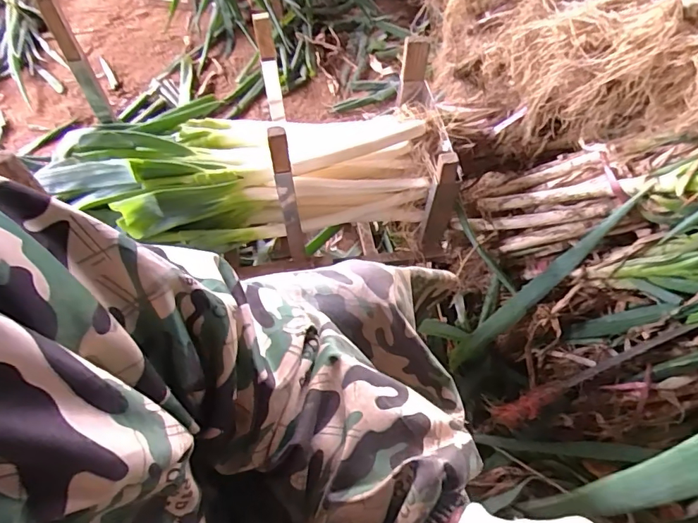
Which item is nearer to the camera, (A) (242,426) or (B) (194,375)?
(B) (194,375)

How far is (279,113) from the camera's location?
917 millimetres

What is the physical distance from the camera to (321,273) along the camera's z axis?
1.672ft

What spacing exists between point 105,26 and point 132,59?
6.87 inches

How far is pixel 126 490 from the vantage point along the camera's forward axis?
0.244 m

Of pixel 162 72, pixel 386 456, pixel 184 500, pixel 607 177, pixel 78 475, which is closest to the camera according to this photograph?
pixel 78 475

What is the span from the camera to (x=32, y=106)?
129.6 cm

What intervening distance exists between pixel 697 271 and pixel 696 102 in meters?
0.266

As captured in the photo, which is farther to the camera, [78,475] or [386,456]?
[386,456]

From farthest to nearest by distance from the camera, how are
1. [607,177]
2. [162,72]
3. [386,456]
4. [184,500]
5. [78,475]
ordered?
[162,72]
[607,177]
[386,456]
[184,500]
[78,475]

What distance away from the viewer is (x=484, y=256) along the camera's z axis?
2.779 ft

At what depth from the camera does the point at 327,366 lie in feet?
1.175

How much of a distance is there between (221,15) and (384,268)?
121.7 centimetres

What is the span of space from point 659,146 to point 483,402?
0.496 meters

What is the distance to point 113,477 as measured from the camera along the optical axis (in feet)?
0.749

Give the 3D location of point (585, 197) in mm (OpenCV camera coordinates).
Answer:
(371, -100, 753)

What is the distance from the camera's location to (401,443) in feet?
1.108

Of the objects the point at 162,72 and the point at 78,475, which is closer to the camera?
the point at 78,475

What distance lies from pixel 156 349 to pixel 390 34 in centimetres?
132.9

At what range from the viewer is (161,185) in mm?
732

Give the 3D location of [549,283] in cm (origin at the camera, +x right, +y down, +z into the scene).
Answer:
(34.8, 3.9, 83.2)

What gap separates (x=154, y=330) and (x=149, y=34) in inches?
57.47

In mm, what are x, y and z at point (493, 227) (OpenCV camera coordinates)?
(244, -58, 813)
